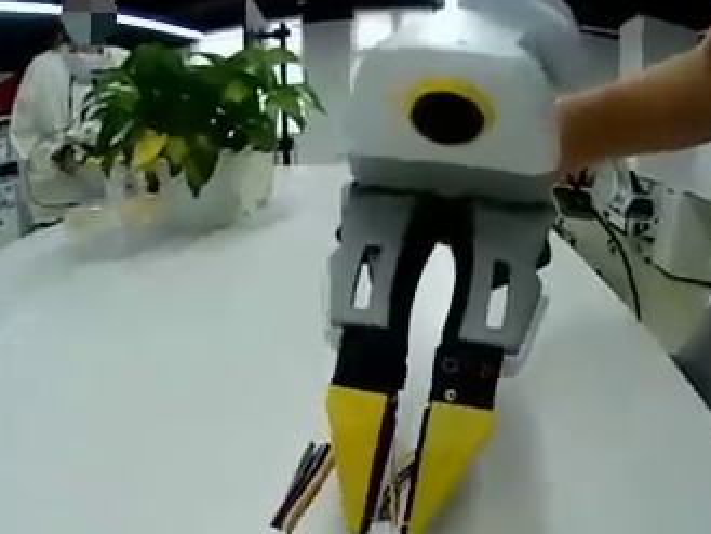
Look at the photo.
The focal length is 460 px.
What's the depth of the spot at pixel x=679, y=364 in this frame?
28.1 cm
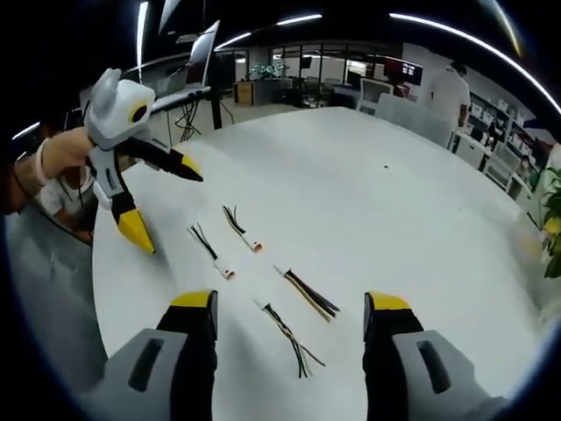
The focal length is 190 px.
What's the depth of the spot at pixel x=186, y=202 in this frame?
27.5 cm
